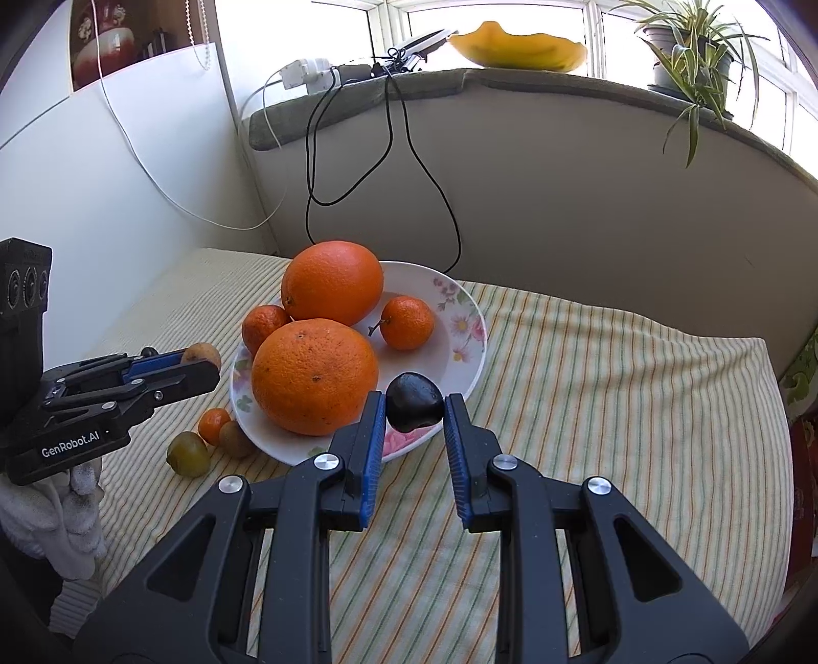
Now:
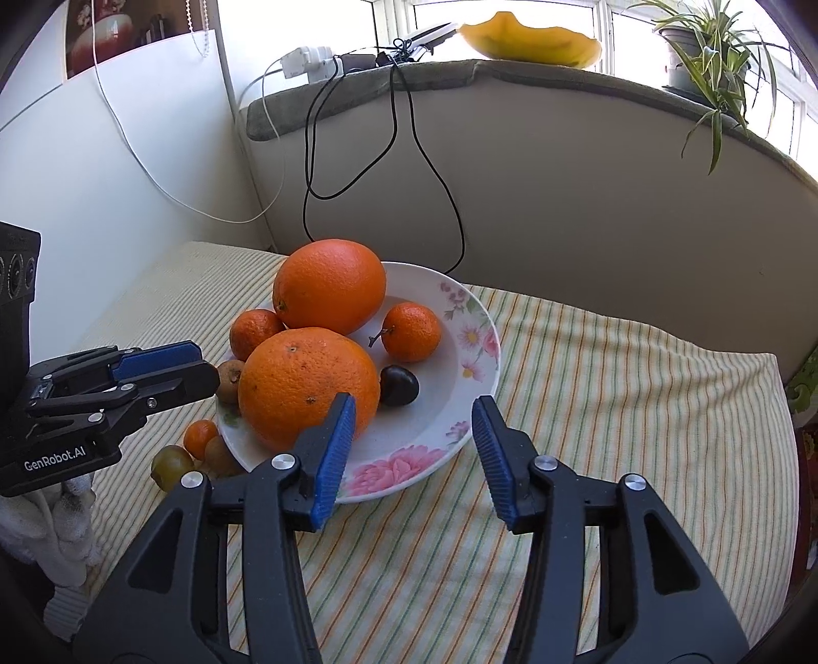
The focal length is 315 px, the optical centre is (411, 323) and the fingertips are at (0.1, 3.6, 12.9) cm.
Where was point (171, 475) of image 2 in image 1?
[187, 459]
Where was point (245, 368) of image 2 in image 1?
[258, 354]
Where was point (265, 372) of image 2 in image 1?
[276, 356]
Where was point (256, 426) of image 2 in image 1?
[267, 406]
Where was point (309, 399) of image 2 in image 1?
[315, 377]
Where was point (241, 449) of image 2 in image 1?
[253, 429]
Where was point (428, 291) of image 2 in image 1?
[422, 286]
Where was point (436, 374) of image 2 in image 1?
[430, 358]
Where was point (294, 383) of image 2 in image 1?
[302, 364]
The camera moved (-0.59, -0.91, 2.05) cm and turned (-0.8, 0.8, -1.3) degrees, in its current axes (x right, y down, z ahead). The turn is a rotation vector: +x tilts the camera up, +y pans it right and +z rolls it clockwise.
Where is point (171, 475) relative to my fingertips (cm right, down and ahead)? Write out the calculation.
Same point in image 1: (187, 459)
Lens distortion: too large to triangulate
Depth by eye ≈ 13.2 cm
Right of the camera ≈ -14.6 cm
Down from the camera ≈ 9.2 cm
From the fingertips = (right, down, depth) - fingertips = (-14.6, 9.2, 13.2) - (0.1, 3.6, 12.9) = (-14.7, 5.6, 0.3) cm
Is that point where the fingertips would close? no
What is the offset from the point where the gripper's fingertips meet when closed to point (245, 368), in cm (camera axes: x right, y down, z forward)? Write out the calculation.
Same point in image 1: (258, 354)
Lens distortion: too large to triangulate
Depth by eye ≈ 14.0 cm
Right of the camera ≈ -8.3 cm
Down from the camera ≈ 2.2 cm
From the fingertips = (right, down, depth) - fingertips = (-8.3, 2.2, 14.0) - (0.1, 3.6, 12.9) = (-8.4, -1.4, 1.1) cm
Is that point where the fingertips would close? no
